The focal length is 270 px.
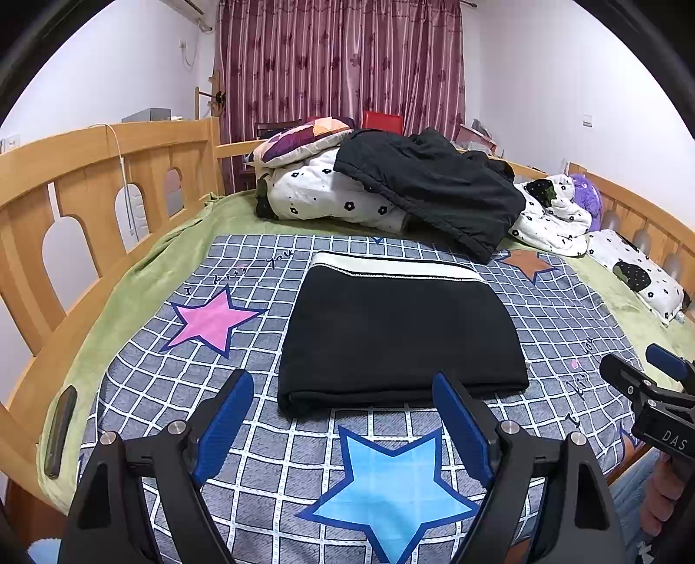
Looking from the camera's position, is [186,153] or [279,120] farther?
[279,120]

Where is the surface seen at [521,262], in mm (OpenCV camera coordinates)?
(491, -106, 611)

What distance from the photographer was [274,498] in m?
0.190

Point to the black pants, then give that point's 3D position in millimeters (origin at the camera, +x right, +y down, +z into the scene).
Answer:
(400,330), at (74, 38, 341)

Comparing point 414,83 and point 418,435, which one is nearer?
point 418,435

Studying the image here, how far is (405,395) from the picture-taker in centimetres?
26.9

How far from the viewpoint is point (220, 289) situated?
1.582 feet

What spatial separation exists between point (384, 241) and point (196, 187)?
782 millimetres

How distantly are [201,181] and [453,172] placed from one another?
3.164 feet

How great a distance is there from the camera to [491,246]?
59.1cm

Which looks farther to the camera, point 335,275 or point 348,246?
point 348,246

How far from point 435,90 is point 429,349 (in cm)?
270.0

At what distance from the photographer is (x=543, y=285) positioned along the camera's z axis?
1.781 ft

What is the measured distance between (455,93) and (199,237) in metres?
2.681

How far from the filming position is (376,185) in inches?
23.80

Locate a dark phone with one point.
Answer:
(61,430)

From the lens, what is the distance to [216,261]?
568 mm

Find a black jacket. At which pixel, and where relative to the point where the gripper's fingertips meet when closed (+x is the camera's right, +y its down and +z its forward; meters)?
(430,191), offset (0.215, -0.305, 0.461)

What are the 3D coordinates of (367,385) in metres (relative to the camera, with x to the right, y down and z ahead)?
(0.025, 0.087, 0.265)

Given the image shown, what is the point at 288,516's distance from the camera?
17.7cm
